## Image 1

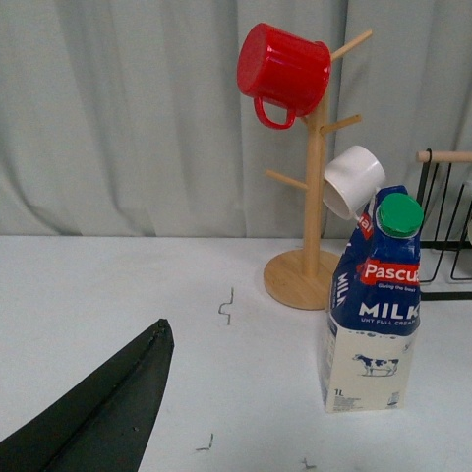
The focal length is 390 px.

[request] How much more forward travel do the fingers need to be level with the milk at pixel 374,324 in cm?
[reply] 14.7 cm.
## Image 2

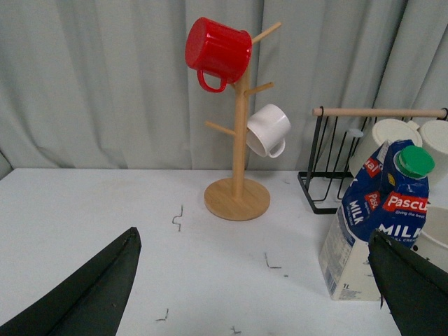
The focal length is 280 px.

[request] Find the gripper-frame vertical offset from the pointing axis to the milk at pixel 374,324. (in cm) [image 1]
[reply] Down: 13.2 cm.
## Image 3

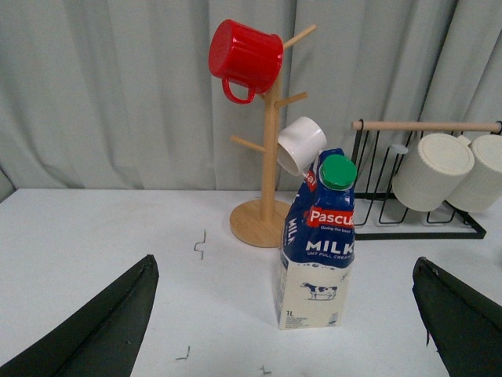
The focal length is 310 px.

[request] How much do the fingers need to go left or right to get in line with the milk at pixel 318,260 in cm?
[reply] Right: 5.5 cm.
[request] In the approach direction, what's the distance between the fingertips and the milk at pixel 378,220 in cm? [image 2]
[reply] 13.6 cm.
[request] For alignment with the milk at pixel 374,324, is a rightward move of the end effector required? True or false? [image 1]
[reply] True.
